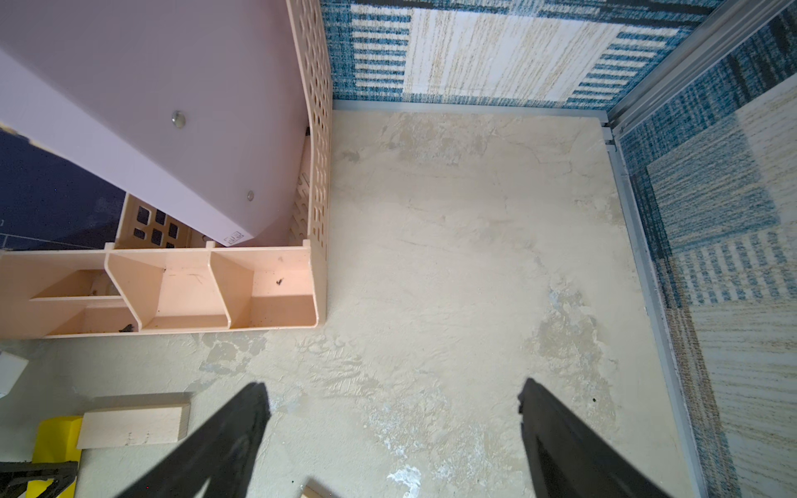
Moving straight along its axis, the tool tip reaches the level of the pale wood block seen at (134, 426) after 0.103 metres.
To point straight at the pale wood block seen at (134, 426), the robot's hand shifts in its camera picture down.
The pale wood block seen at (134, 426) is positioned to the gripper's left.
